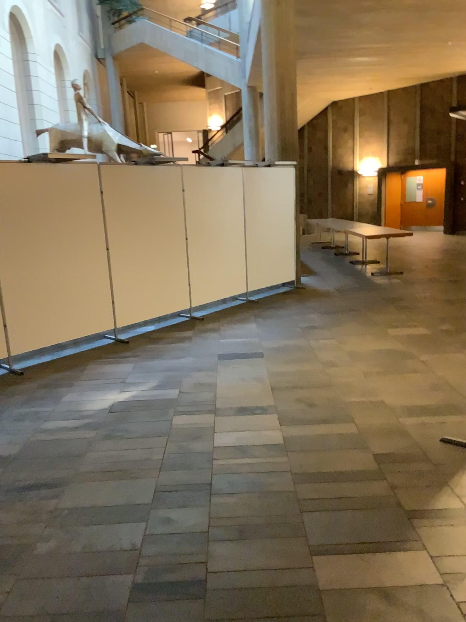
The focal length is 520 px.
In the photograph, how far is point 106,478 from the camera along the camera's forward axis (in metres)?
2.93

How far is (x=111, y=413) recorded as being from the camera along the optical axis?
3.82m

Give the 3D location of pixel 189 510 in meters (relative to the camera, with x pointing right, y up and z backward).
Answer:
(-0.21, -1.04, -2.60)

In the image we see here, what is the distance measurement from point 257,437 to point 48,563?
1481mm

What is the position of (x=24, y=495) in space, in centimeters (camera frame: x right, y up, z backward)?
(-113, -104, -281)

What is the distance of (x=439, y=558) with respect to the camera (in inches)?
85.7

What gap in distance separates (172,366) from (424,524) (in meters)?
2.89

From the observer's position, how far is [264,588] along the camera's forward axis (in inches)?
81.1

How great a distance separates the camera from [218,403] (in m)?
3.95

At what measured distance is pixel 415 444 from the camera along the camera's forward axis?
10.3ft

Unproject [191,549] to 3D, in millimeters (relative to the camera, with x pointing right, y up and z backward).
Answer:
(-180, -1094, -2309)

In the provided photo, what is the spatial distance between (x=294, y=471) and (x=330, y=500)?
33cm

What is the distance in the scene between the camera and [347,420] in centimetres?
353

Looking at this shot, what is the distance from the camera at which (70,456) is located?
3201 mm

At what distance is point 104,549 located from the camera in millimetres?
2334
